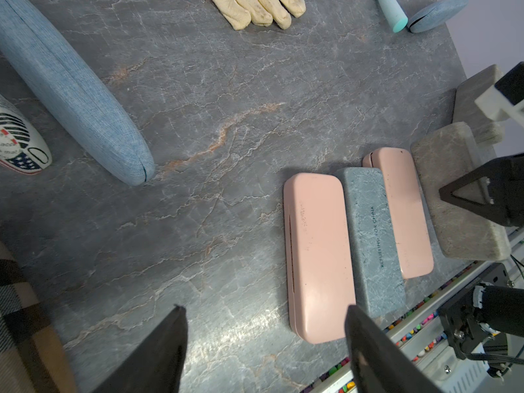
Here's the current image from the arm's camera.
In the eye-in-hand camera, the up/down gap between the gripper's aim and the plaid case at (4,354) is 0.04 meters down.
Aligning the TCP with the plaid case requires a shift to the left.
